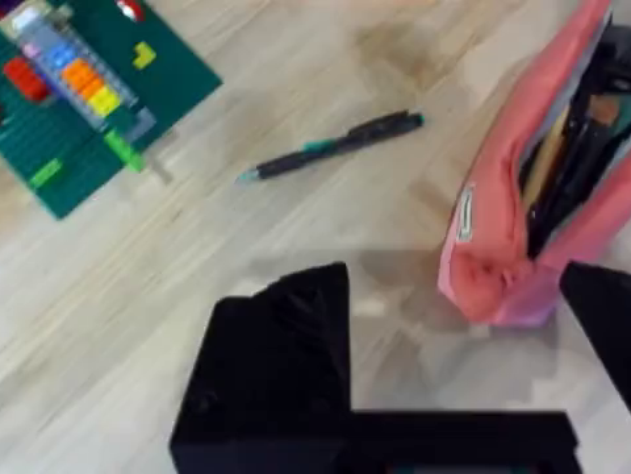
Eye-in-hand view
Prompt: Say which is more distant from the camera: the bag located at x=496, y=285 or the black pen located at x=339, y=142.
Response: The black pen.

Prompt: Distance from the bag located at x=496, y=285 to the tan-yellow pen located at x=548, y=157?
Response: Roughly 10.9 cm.

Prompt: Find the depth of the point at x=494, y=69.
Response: Roughly 36.0 cm.

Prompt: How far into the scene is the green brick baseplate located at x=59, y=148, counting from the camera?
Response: Roughly 37.2 cm.

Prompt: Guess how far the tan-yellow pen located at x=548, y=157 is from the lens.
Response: Roughly 30.9 cm.

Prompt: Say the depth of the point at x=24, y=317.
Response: Roughly 35.8 cm.

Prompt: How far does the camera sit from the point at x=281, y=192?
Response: Roughly 35.8 cm.

